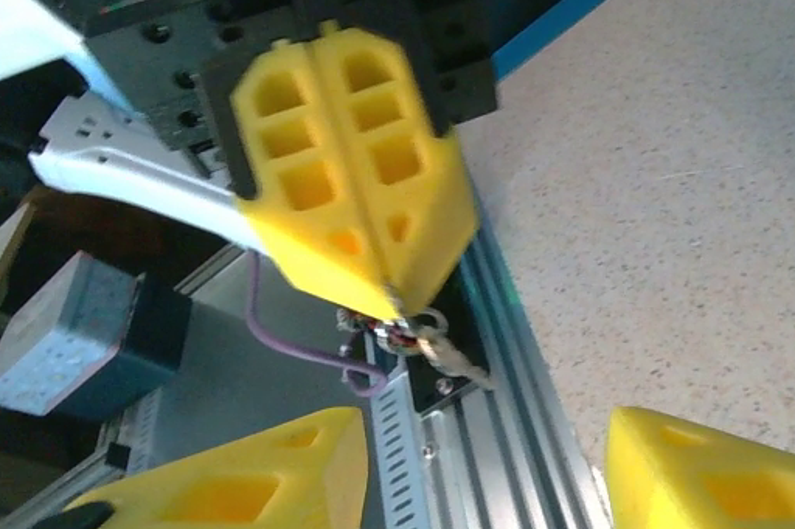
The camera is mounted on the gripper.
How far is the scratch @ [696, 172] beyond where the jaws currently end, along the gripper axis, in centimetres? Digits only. 36.7
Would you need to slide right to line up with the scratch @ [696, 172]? Yep.
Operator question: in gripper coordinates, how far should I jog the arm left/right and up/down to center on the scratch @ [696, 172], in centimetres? right 16.7; down 10.9
